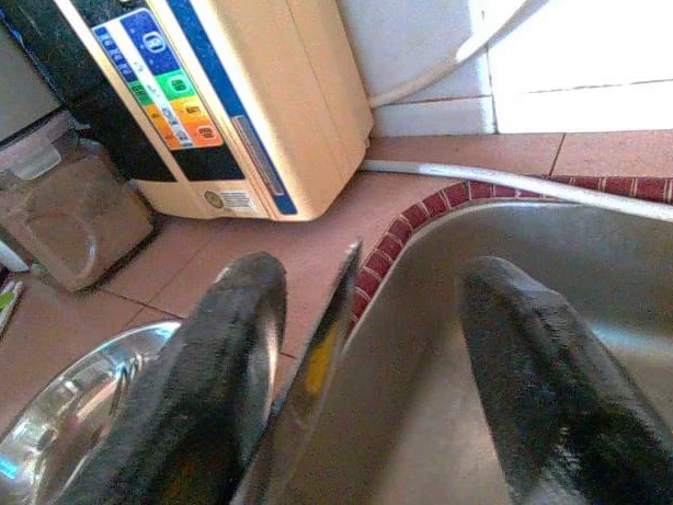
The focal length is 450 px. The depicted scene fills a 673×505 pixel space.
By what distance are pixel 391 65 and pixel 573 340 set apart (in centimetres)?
38.3

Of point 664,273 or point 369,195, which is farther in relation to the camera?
point 369,195

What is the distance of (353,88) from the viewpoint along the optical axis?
1.288 feet

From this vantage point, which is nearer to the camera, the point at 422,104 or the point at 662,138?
the point at 662,138

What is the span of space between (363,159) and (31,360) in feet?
1.154

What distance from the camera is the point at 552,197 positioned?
12.71 inches

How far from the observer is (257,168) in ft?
1.087

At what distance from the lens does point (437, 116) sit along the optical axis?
413 mm

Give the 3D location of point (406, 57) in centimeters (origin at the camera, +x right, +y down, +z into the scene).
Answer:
(6.2, -17.5, 38.9)

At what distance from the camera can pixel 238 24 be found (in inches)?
10.48

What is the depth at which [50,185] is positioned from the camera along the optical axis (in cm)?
37.7

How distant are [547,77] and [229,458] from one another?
1.231 feet

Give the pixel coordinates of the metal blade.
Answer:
[317, 351]

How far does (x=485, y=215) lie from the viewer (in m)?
0.349

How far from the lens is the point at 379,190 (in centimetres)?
39.4

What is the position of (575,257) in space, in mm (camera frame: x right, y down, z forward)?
(185, 4, 338)

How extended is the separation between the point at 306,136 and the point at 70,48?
194mm

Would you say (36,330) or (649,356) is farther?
(36,330)
